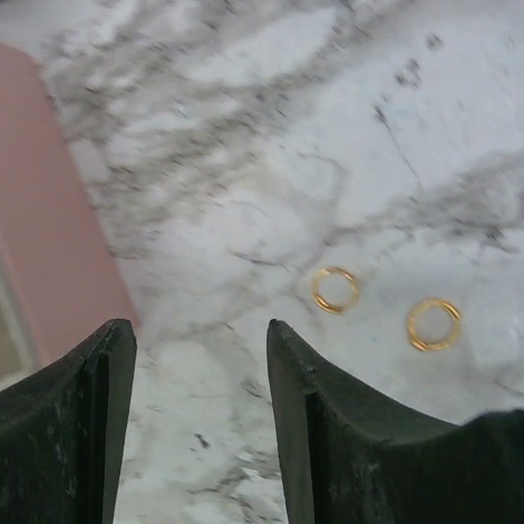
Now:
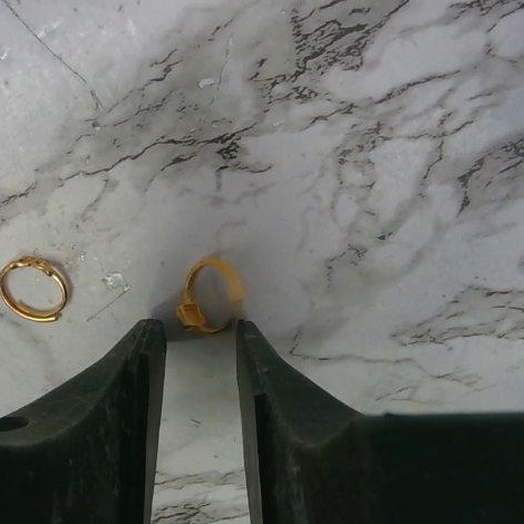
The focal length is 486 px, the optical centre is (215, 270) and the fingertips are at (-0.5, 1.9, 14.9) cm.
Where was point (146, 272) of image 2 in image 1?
[410, 297]
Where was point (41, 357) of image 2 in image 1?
[316, 337]
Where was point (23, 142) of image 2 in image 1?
[366, 201]
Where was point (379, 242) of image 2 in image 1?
out of view
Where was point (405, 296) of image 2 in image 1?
out of view
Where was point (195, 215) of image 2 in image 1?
[458, 268]
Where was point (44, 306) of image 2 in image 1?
[335, 302]
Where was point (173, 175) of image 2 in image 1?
[451, 240]
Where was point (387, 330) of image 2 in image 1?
out of view
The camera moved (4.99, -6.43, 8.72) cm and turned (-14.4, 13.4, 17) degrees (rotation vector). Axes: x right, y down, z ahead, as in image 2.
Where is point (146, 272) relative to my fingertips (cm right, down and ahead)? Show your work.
In image 1: (410, 297)
Lens distortion: small
Corrected for the turn = (410, 297) rotated by (14.4, -13.4, -17) degrees = (274, 137)
Parallax in y = 137 - 272 = -135 px
Pixels from centre = 137 - 270 = -133 px
Depth = (focal length · move down - pixels from centre · move ahead) / parallax = (486 · (-6.43) - (-133) · 8.72) / (-135) = (-3124.98 - (-1159.76)) / (-135) = -1965.22 / (-135) = 14.6 cm
Right of the camera = (x - centre x) · depth / focal length = (146 - 215) · 14.6 / 486 = -2.1 cm
Down from the camera = (y - centre y) · depth / focal length = (272 - 270) · 14.6 / 486 = 0.1 cm
From the fingertips = (right, down, depth) - fingertips = (-2.1, 0.1, 14.6) - (-0.5, 1.9, 14.9) = (-1.6, -1.8, -0.3) cm
Between the fingers? maybe
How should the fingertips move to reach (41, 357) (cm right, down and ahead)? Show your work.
In image 1: (316, 337)
Lens distortion: small
Corrected for the turn = (316, 337) rotated by (14.4, -13.4, -17) degrees = (199, 200)
Parallax in x = 199 - 41 = 158 px
Pixels from centre = 199 - 215 = -16 px
Depth = (focal length · move right - pixels from centre · move ahead) / parallax = (486 · 4.99 - (-16) · 8.72) / 158 = (2425.14 - (-139.52)) / 158 = 2564.66 / 158 = 16.2 cm
Right of the camera = (x - centre x) · depth / focal length = (41 - 215) · 16.2 / 486 = -5.8 cm
Down from the camera = (y - centre y) · depth / focal length = (357 - 270) · 16.2 / 486 = 2.9 cm
From the fingertips = (right, down, depth) - fingertips = (-5.8, 2.9, 16.2) - (-0.5, 1.9, 14.9) = (-5.3, 1.0, 1.3) cm
Between the fingers? no
